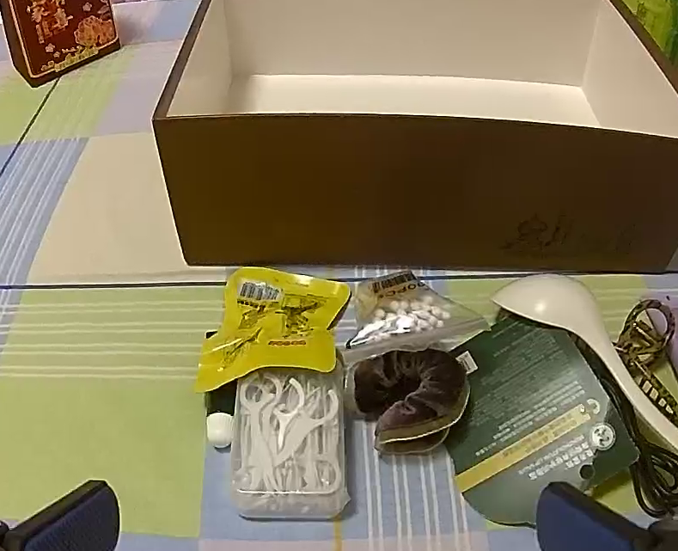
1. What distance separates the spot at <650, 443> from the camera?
32.1 cm.
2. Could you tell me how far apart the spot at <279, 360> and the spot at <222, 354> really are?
3.9 cm.
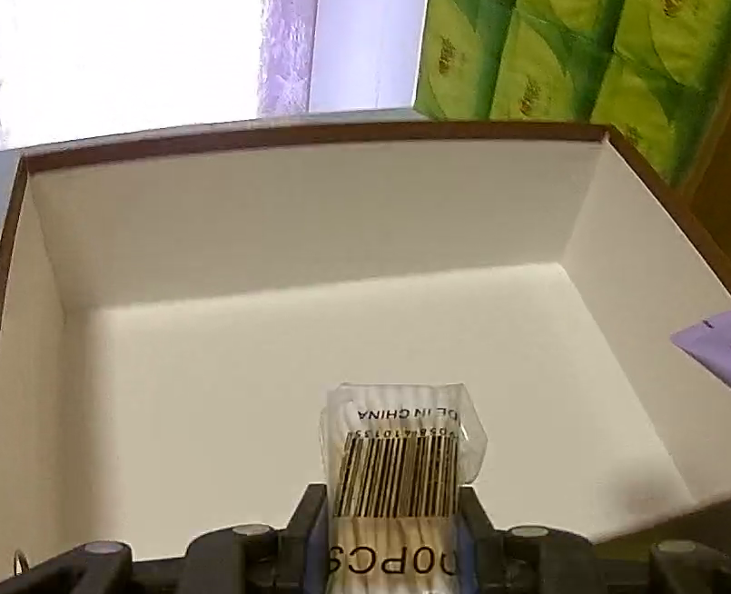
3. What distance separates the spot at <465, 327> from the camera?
41.2 cm.
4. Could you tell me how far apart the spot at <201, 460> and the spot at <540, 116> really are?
37.6 cm.
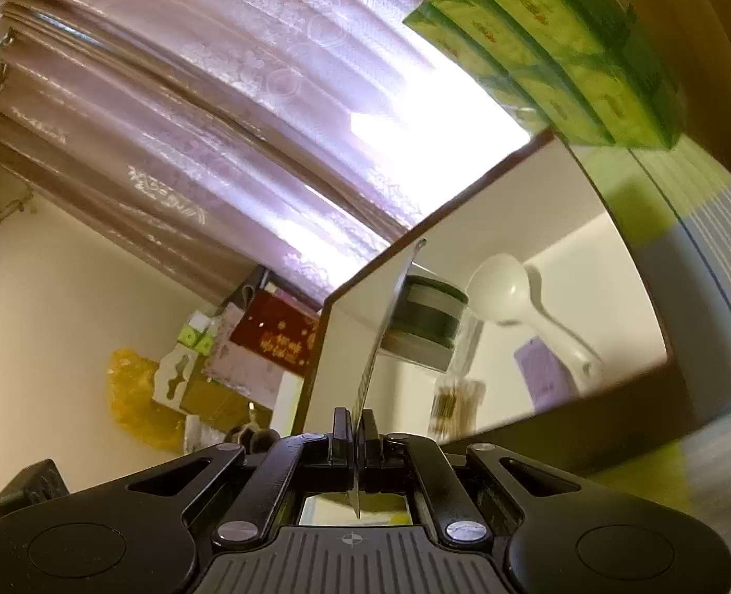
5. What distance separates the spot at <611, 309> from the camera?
28.8 cm.
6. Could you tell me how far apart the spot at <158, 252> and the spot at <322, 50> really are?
133.4 cm.
